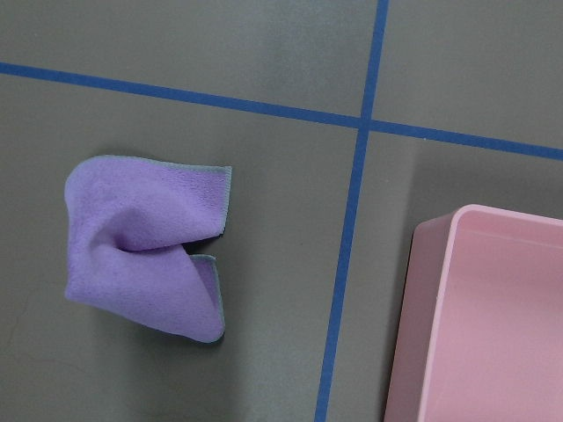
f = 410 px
Along the viewing direction, how far away is pixel 168,13? I need it in cm. No need to be exact. Just the number.

38

Judging by depth only, is pixel 378,83 nearer to the viewer than pixel 161,201?

Nope.

From where this photo was taken, how far away is pixel 425,154? I need it in cm. No need to be exact. Just the number.

38

Looking at this photo, what's the depth of pixel 216,208? I need it in cm. No need to be exact. Just the number.

37

I want to know how far pixel 194,61 is from the camera. I need it in cm. No need to be exact. Just the number.

38

What is the true 3D distance from pixel 378,83 to pixel 83,141? I need it in cm. No need to be exact. Just the number.

28

pixel 83,141 further than 69 cm from cam

Nope.

How far is pixel 425,154 from pixel 216,208? I need it in cm. No need to be exact. Just the number.

20

